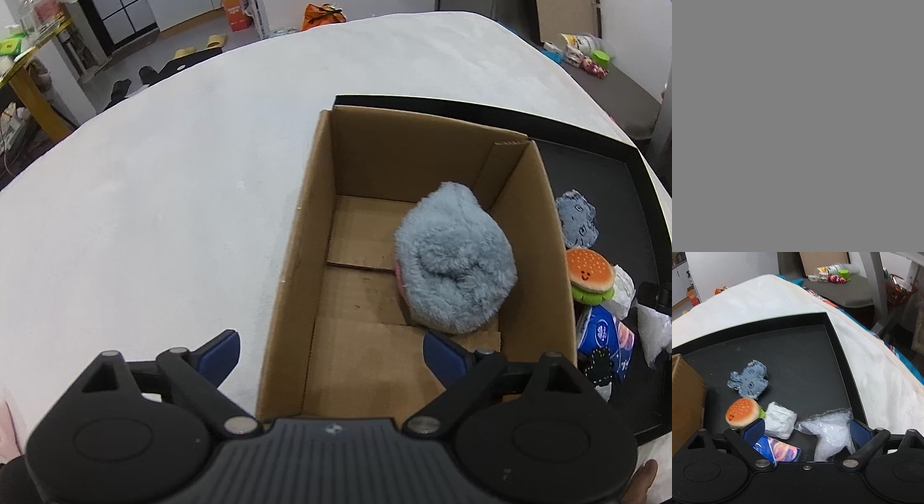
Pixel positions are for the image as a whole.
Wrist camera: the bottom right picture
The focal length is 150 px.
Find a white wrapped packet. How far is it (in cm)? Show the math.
Position in the image: (780, 420)
Edge pixels: (764, 416), (794, 426)
Size in pixels = √((794 - 764)² + (426 - 416)²) = 32 px
Actual size ≈ 3.8 cm
Depth = focal length · actual size / size in pixels = 150 · 3.8 / 32 = 17.8 cm
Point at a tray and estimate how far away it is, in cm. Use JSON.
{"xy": [802, 352], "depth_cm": 25.9}
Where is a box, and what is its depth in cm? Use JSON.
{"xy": [683, 396], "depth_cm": 14.5}
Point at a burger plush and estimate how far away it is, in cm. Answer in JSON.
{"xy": [742, 412], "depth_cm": 17.1}
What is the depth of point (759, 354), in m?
0.259
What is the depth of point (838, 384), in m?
0.228
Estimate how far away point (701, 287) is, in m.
0.898
